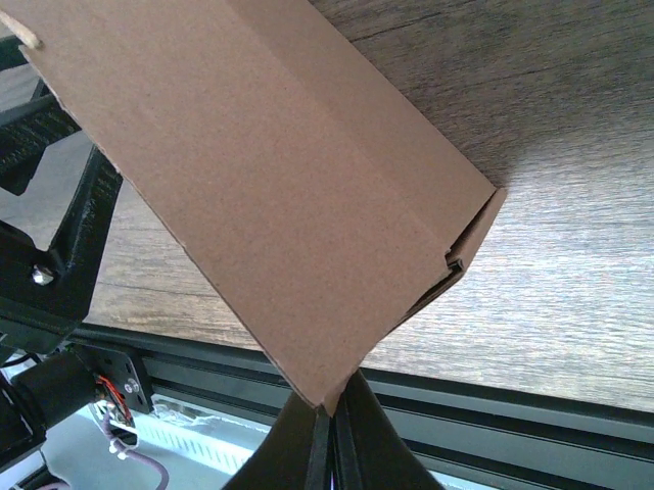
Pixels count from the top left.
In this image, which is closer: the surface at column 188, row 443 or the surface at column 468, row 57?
surface at column 468, row 57
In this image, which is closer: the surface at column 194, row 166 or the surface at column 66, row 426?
surface at column 194, row 166
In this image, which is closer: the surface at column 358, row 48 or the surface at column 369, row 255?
surface at column 369, row 255
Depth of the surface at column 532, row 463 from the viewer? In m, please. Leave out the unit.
0.202
